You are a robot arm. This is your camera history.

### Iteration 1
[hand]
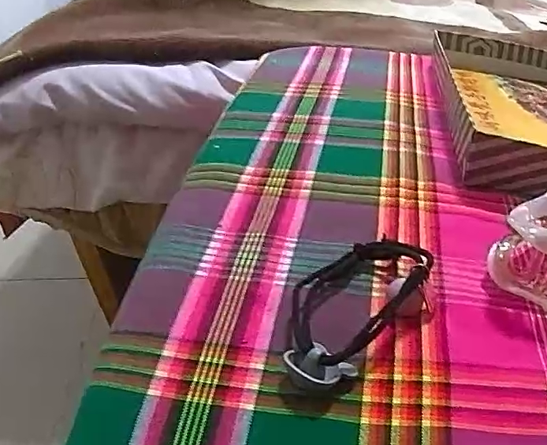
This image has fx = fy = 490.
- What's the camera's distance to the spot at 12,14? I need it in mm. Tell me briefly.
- 1380 millimeters or so.
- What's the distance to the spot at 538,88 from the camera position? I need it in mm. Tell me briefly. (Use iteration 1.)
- The spot at 538,88 sits about 398 millimeters away.
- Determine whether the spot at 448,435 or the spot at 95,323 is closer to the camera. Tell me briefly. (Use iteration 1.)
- The spot at 448,435 is nearer the lens.

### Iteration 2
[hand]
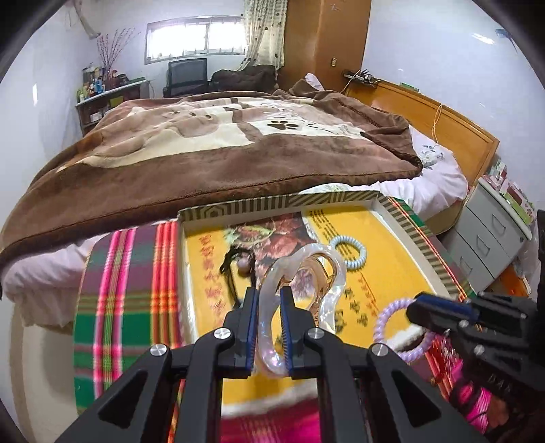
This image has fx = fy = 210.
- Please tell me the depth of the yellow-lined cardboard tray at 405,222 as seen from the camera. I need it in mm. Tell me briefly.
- Close to 285 millimeters.
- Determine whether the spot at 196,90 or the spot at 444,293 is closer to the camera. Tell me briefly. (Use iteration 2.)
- The spot at 444,293, it seems.
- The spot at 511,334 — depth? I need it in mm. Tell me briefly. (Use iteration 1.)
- Depth: 175 millimeters.
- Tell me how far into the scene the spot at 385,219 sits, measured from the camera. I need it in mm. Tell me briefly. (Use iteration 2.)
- Its depth is about 326 millimeters.
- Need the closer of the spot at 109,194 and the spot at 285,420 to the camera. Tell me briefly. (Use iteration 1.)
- The spot at 285,420, I think.
